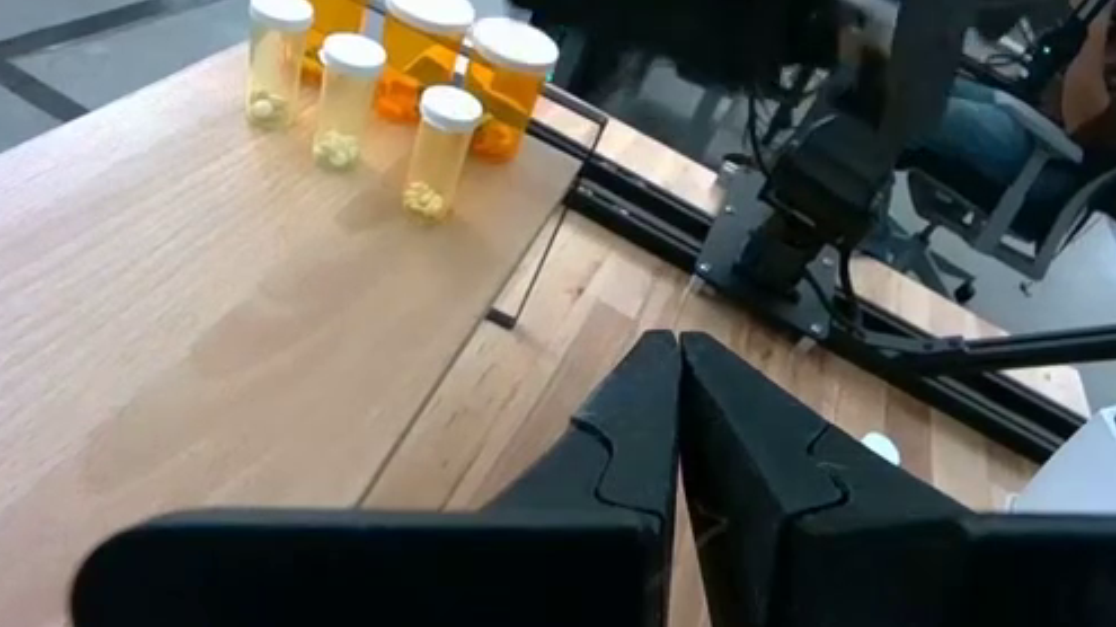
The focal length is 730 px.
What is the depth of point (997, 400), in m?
0.65
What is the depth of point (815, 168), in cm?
55.6
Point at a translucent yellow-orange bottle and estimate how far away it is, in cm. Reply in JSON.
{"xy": [515, 53], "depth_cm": 36.1}
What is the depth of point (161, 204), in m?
0.29
